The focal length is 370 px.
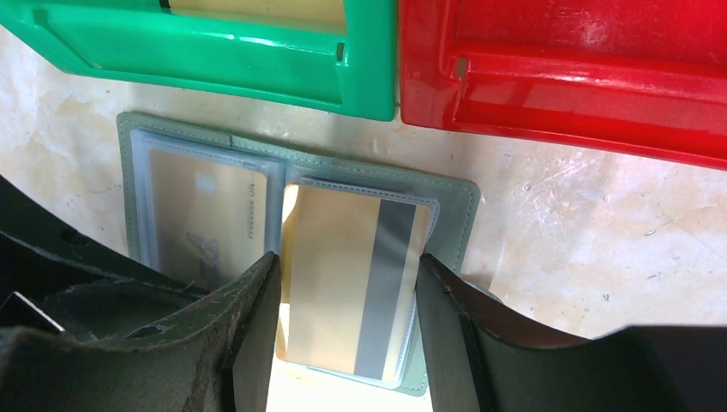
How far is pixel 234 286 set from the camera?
10.5cm

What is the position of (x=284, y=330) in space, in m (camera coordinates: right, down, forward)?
(-0.035, 0.054, 0.164)

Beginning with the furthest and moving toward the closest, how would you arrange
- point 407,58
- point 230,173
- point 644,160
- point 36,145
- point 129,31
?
point 36,145 → point 230,173 → point 644,160 → point 129,31 → point 407,58

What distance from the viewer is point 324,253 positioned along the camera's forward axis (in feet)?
0.48

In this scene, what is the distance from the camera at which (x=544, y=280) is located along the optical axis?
0.15 metres

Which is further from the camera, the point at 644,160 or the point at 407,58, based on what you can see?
the point at 644,160

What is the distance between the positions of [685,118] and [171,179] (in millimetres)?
180

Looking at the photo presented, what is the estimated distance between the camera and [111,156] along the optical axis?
17.5 centimetres

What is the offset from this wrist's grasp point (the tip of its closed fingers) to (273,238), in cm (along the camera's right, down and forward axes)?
(-3.4, -0.8, 0.8)

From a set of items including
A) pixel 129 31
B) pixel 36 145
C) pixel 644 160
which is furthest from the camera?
pixel 36 145

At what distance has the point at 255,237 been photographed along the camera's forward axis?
15.9 cm

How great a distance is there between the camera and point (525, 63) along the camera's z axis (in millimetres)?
84

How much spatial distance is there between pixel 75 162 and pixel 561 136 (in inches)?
8.35

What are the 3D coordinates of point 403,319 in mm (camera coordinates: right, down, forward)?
(16, 46, 153)

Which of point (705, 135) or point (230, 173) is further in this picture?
point (230, 173)

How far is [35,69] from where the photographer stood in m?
0.17

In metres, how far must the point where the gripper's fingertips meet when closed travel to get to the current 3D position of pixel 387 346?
0.04

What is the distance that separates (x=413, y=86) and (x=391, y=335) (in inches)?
4.18

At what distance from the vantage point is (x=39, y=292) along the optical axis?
5.28 inches

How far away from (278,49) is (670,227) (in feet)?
0.47

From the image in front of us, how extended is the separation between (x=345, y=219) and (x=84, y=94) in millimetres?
136

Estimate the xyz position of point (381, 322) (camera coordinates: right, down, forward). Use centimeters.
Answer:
(0.7, 4.7, 15.4)

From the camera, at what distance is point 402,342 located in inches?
6.21

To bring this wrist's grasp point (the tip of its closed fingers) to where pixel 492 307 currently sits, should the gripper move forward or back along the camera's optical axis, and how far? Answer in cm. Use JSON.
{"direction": "back", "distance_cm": 5.9}

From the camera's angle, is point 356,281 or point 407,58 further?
point 356,281

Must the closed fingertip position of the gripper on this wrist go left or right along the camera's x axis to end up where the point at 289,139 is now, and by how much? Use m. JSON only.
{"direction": "left", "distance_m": 0.027}
